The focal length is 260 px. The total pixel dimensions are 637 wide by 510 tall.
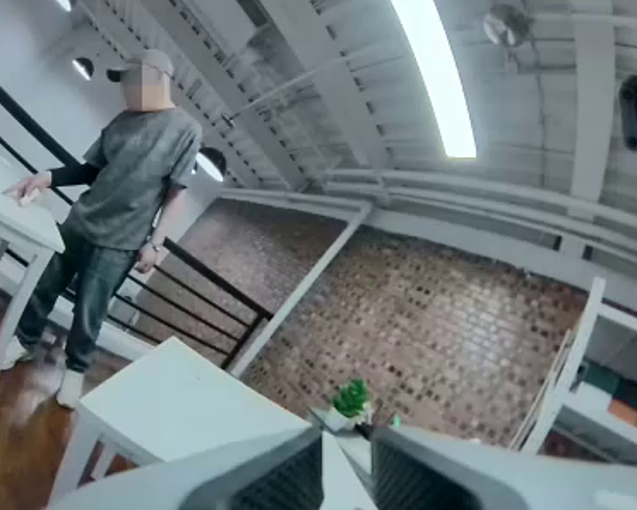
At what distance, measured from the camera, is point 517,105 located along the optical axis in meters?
1.28

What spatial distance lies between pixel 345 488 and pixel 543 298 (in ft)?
5.30

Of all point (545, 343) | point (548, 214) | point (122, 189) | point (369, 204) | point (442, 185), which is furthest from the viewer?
point (369, 204)

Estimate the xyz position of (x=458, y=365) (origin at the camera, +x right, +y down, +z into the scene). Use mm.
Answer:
(855, 653, 1351)

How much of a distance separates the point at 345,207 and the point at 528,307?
6.855 feet

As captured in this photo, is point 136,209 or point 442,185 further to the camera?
point 442,185

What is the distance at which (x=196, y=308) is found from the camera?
3.31 meters

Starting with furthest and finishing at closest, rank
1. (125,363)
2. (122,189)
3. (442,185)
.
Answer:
(442,185) > (125,363) > (122,189)

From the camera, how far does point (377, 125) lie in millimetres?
2255

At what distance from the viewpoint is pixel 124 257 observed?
101.8cm

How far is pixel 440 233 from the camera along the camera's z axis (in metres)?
2.05

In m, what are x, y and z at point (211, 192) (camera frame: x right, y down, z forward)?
(-2.097, -1.270, 4.978)

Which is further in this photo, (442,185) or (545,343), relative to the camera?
(442,185)

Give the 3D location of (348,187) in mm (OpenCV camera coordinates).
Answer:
(302, -700, 2661)

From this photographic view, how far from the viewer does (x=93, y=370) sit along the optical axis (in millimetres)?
1242

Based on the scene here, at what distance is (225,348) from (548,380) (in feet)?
8.97

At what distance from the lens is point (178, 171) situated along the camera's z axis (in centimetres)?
105.0

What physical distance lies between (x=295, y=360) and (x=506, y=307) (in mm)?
1631

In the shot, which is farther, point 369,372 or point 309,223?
point 309,223

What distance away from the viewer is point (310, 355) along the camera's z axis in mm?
1966

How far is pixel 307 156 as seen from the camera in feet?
11.06

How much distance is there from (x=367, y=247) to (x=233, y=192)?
11.015 ft

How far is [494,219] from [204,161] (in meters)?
3.00
